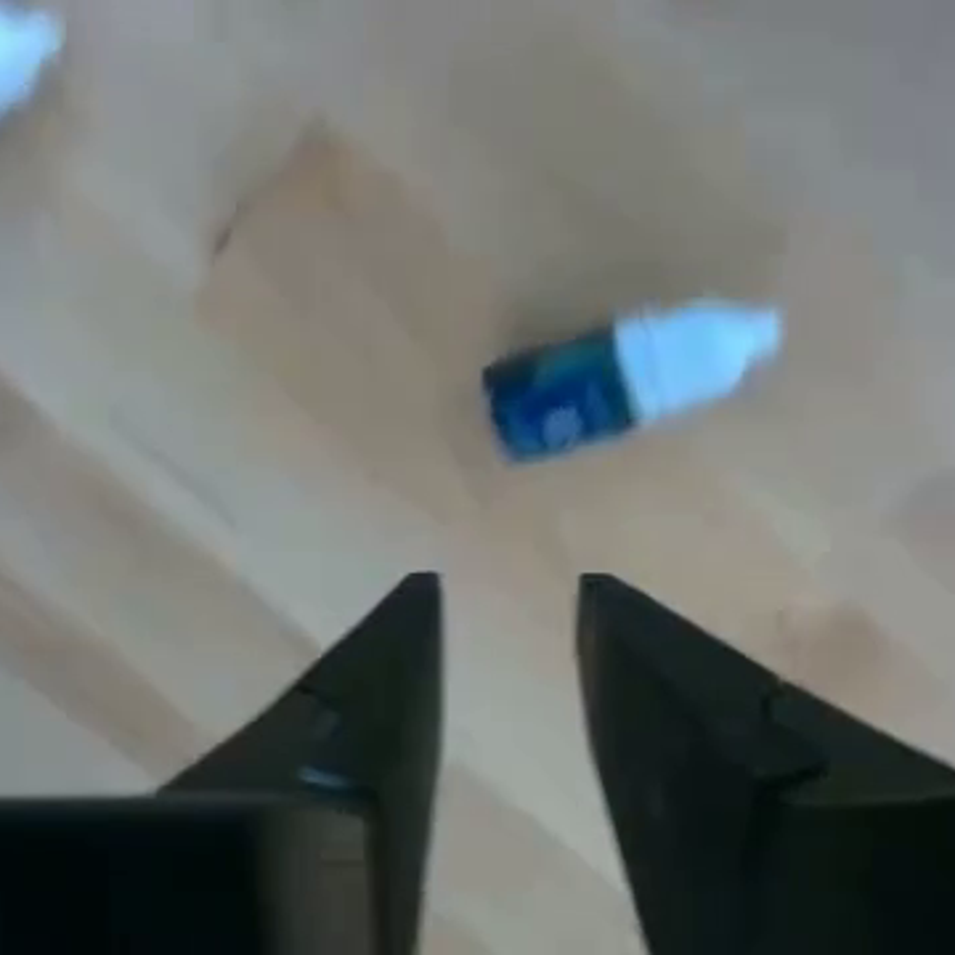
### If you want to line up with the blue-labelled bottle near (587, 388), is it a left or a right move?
right

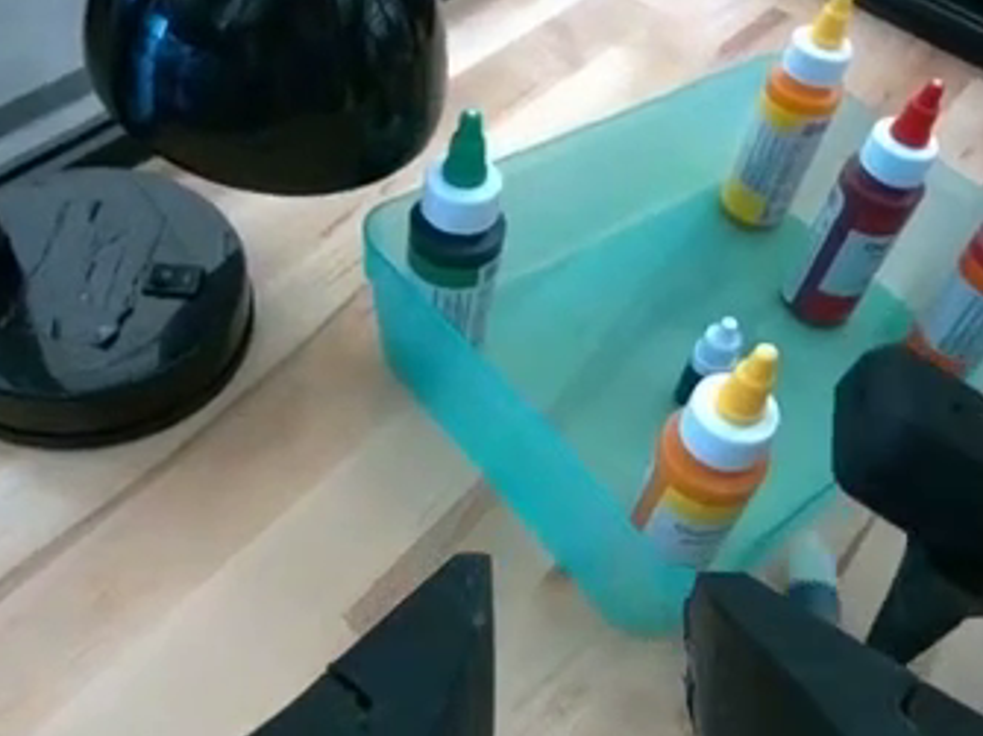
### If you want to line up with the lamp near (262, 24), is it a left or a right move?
left

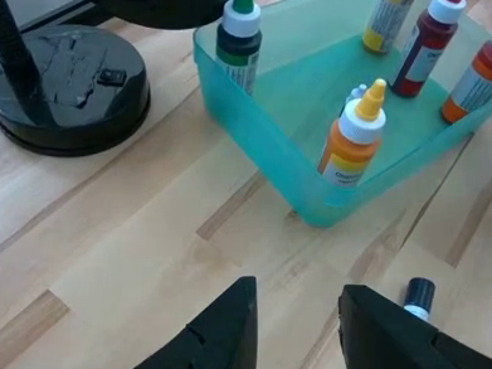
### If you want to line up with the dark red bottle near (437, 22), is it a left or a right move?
right

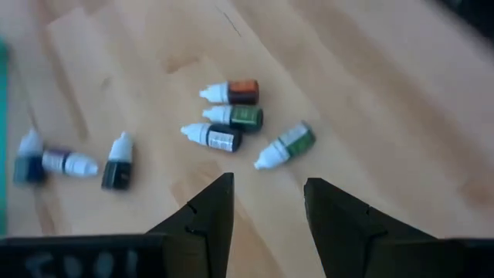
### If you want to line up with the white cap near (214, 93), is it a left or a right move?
left

